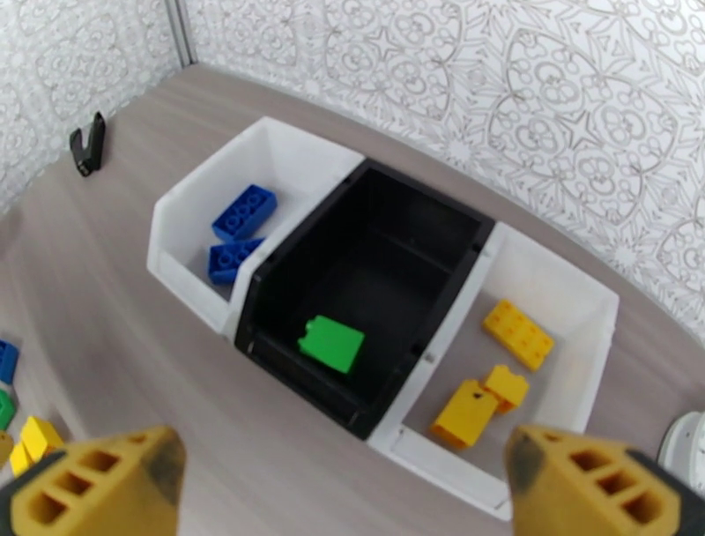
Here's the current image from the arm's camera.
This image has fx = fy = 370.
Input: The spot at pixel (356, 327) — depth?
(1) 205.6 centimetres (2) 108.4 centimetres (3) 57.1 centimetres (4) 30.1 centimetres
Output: (4)
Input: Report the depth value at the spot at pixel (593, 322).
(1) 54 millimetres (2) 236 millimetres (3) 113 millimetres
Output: (2)
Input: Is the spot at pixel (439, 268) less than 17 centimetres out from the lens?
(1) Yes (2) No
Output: (2)
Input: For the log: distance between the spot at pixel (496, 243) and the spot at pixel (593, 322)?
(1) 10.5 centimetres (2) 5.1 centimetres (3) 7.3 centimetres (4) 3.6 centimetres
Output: (1)
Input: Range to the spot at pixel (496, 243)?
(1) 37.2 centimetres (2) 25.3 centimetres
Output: (2)
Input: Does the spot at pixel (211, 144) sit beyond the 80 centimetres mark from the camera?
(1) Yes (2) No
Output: (2)
